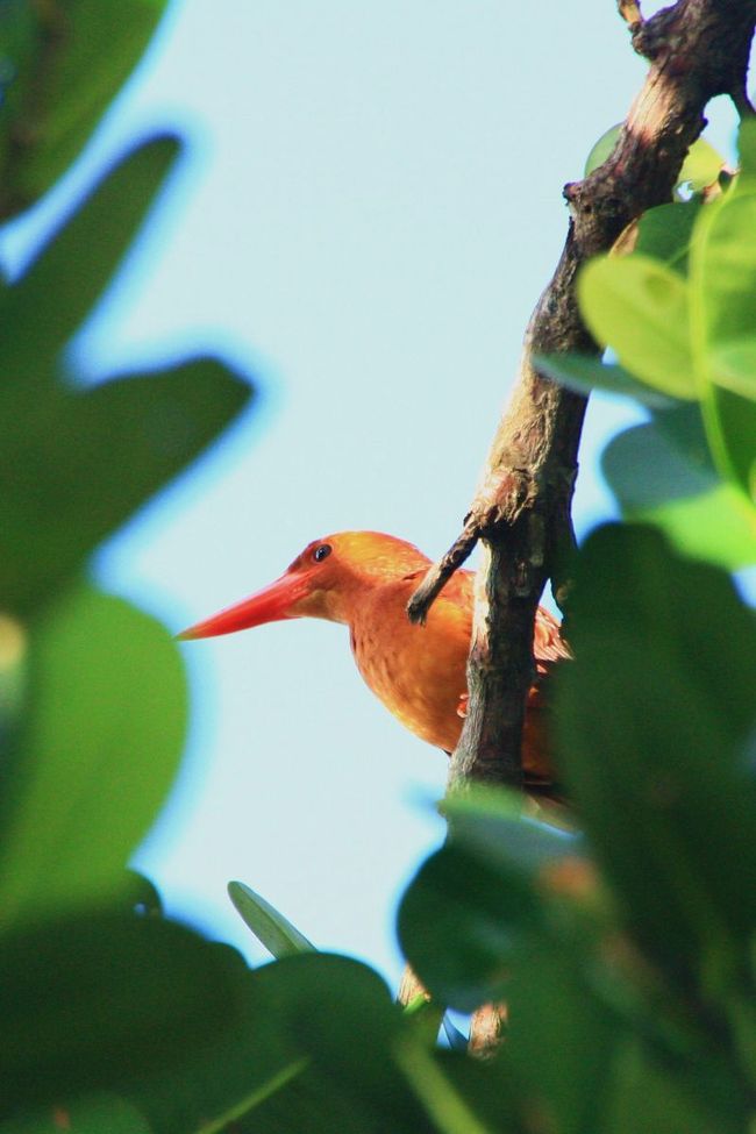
- The green leaf located at [641, 319] is how far from the camera? Use a full sentence.
- By my estimate, the green leaf located at [641, 319] is 71.3 cm from the camera.
- What's the minimum gripper opening that fits around the blurred green leaf located at [465, 926]? Use a full sentence.
- The estimated width of the blurred green leaf located at [465, 926] is 4.8 cm.
- How far would I have to move to get from the green leaf located at [641, 319] to the blurred green leaf located at [465, 926] in a straight line? Use a full sentence.
- Measured point to point, the green leaf located at [641, 319] and the blurred green leaf located at [465, 926] are 22.1 cm apart.
